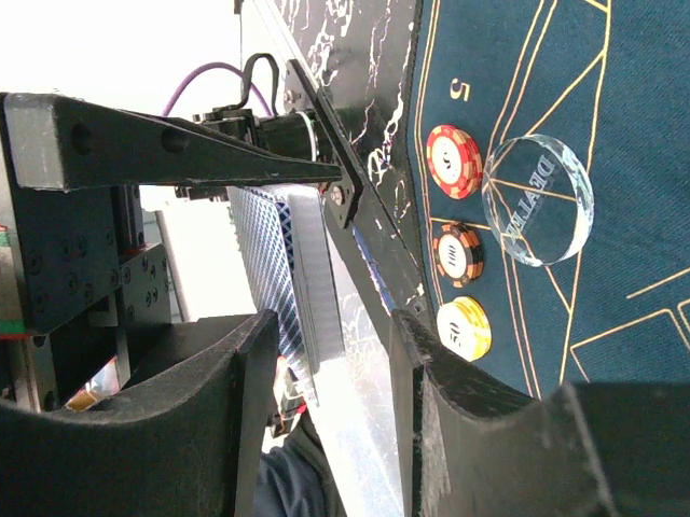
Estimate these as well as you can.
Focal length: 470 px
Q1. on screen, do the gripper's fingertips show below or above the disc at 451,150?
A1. Below

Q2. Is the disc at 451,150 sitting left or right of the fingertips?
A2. Right

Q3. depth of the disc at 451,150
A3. 26.8 cm

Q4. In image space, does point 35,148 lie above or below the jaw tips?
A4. Above

